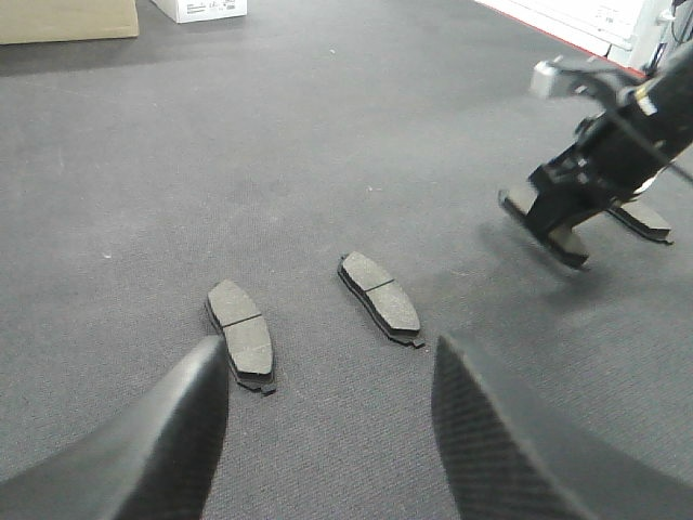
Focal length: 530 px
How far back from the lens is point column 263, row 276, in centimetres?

roughly 46.8 cm

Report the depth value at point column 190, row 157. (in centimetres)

roughly 61.5 cm

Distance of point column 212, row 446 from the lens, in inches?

roughly 4.2 in

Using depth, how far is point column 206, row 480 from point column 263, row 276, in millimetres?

roughly 364 mm

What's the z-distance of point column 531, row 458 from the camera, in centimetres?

roughly 8.0 cm

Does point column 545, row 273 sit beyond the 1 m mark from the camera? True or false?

false

